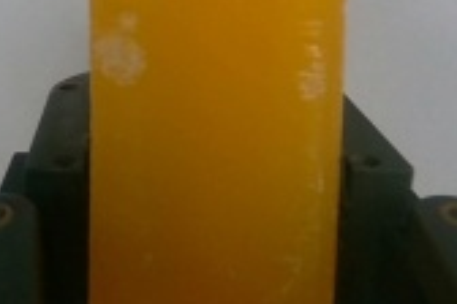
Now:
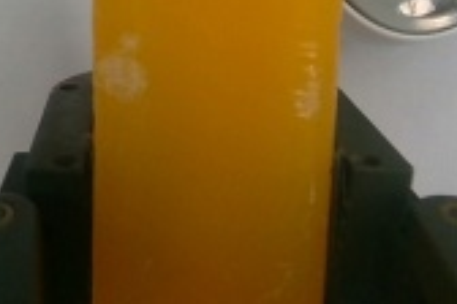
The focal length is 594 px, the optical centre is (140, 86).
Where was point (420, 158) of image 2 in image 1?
out of view
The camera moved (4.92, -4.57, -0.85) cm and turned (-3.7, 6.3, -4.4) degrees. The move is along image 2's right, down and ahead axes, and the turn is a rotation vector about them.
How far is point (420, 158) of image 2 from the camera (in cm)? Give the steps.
In image 1: out of view, so can't triangulate
Depth: about 21.5 cm
